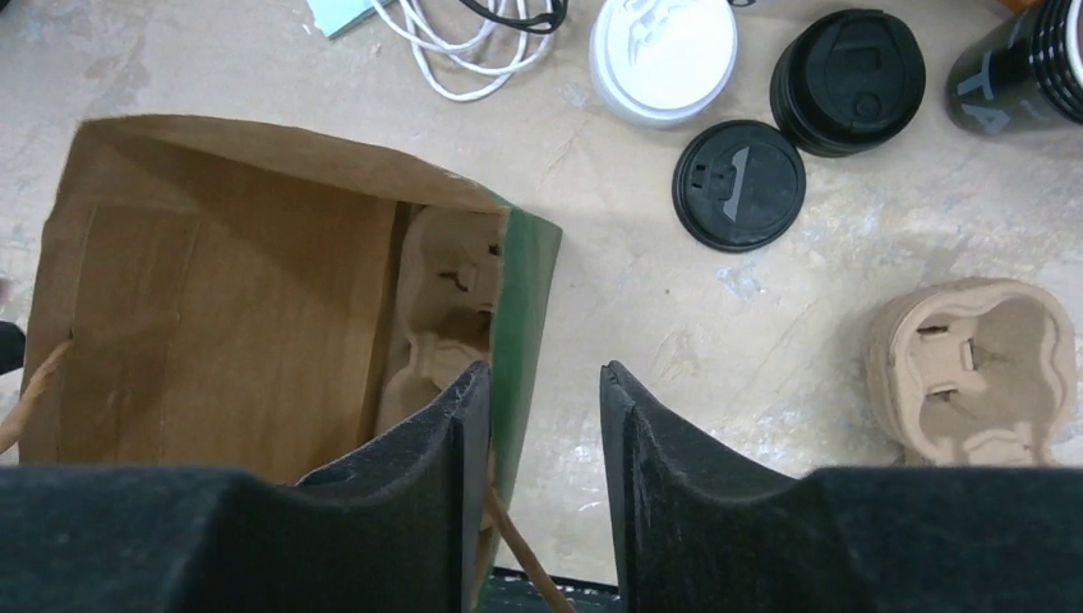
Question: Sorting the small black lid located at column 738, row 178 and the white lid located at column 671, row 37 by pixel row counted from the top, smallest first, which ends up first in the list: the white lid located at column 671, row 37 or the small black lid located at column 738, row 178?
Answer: the white lid

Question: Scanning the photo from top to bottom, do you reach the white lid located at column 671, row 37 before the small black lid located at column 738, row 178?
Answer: yes

